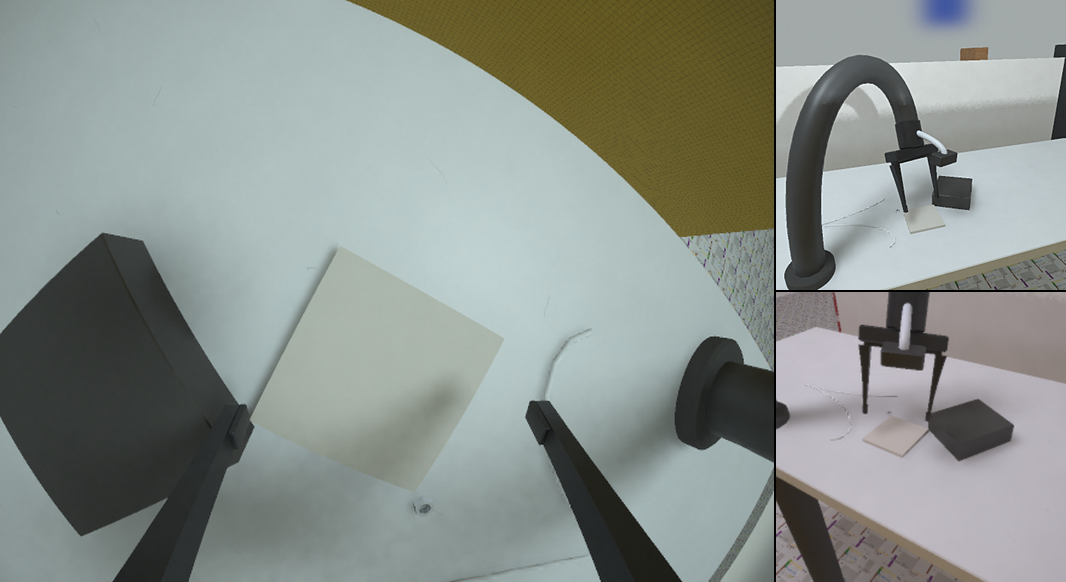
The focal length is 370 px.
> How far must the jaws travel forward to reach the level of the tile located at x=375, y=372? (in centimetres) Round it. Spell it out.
Three centimetres
